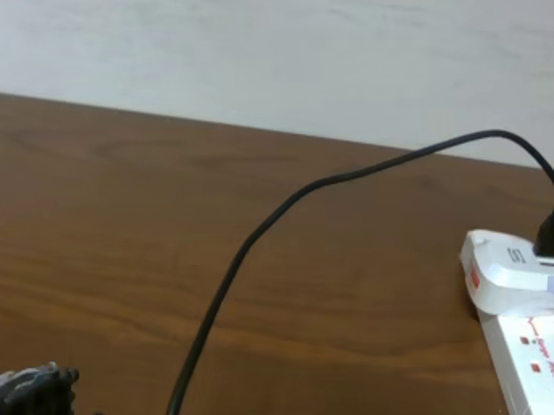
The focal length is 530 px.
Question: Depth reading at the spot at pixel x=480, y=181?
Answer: 55 centimeters

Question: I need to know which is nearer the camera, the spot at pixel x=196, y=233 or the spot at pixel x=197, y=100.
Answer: The spot at pixel x=196, y=233

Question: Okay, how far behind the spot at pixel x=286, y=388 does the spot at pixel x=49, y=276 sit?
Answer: 7 centimeters

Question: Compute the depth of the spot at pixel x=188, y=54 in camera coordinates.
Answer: 60 centimeters

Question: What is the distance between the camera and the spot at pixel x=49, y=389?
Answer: 9 centimeters

